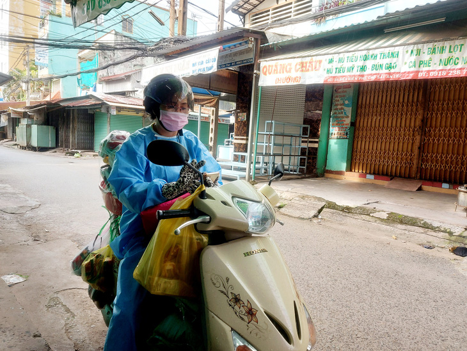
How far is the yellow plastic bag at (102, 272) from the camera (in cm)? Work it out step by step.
Opposite edges: (107, 245), (107, 292)
True size ≈ 26.9 cm
Size in pixels = 292 - 245 = 47 px
Focal length ≈ 320 px
Distance from the camera = focal length × true size / size in pixels = 320 × 26.9 / 47 = 183.1 cm
